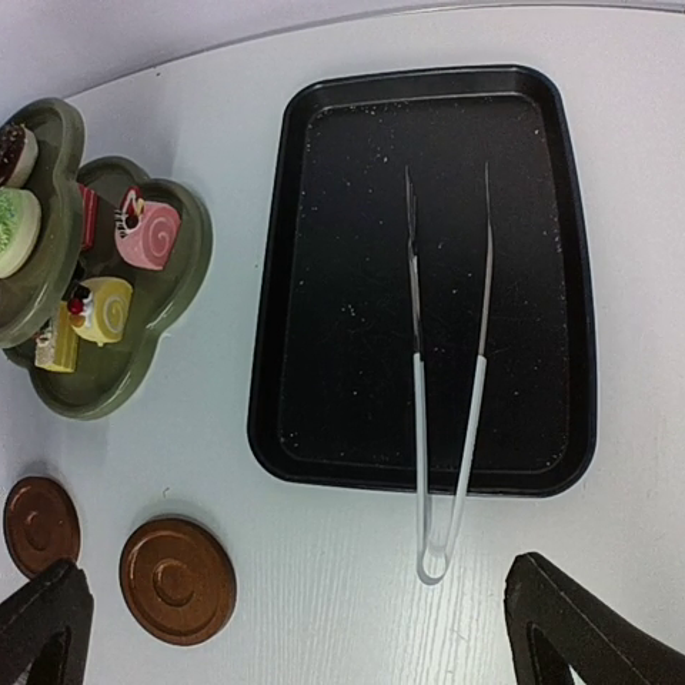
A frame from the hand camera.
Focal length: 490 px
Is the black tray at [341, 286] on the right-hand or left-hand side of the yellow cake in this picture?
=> right
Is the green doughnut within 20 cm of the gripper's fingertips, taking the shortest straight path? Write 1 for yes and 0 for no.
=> 0
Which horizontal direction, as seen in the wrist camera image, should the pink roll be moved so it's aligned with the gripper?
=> right
